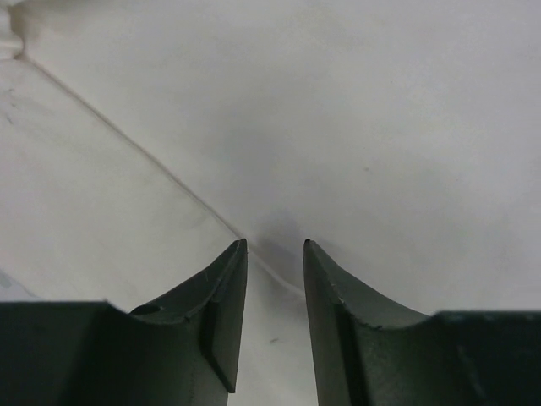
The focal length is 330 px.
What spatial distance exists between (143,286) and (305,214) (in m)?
0.10

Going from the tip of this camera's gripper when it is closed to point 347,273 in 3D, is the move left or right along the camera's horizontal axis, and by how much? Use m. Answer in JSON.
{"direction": "right", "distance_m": 0.023}

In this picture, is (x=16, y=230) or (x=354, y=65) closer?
(x=354, y=65)

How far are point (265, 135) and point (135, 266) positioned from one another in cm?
10.0

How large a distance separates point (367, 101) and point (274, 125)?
0.139ft

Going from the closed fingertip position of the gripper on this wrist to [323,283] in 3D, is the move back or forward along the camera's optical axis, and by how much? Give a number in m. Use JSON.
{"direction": "back", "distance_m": 0.055}

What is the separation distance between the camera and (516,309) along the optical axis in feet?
0.55

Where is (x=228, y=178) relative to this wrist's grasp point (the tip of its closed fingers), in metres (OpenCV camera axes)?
(-0.022, -0.032, 0.012)

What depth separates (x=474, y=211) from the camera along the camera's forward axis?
0.511 feet

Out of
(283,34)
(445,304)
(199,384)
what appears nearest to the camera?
(199,384)

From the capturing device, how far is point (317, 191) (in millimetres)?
159

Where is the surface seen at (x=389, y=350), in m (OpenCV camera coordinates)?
(0.016, 0.020, 0.047)

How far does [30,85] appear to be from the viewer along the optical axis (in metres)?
0.16

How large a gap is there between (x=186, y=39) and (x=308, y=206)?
0.09m

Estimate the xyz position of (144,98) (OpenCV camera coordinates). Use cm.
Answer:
(-6.2, -5.1, 15.3)

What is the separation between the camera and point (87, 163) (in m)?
0.17

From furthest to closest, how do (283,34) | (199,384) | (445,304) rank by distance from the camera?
1. (445,304)
2. (283,34)
3. (199,384)

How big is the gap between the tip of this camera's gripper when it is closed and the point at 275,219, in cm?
2.0

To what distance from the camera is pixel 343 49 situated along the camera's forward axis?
141 millimetres

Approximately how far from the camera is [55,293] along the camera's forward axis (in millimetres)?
189

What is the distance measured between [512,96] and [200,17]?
13.8cm

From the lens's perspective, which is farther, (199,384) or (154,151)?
(154,151)

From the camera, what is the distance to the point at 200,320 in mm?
68

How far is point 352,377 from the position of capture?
6.1cm

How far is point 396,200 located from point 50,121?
0.562 ft

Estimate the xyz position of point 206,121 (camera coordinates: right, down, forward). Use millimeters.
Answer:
(-33, -40, 154)

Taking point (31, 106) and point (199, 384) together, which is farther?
point (31, 106)
